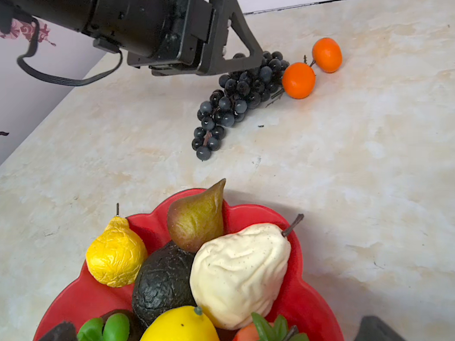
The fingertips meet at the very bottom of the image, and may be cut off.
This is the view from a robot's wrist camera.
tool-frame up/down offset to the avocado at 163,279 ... down: 0.097 meters
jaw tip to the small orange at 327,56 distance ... 0.371 meters
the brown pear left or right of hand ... left
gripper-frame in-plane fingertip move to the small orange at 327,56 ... right: 0.140 meters, then up: 0.044 meters
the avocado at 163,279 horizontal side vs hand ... left
